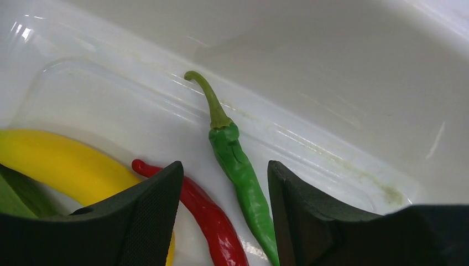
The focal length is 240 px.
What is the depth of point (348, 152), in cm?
21.4
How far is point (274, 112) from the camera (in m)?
0.20
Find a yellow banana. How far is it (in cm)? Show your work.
Location: (47, 156)
Edge pixels: (53, 188), (77, 141)
Apparent span = sqrt((77 - 53)^2 + (188 - 141)^2) = 53 px
Actual span ≈ 3.4 cm
Depth = focal length * actual span / apparent span = 240 * 3.4 / 53 = 15.4 cm
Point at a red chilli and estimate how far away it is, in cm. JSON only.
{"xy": [227, 251], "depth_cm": 17.8}
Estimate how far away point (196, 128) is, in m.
0.20
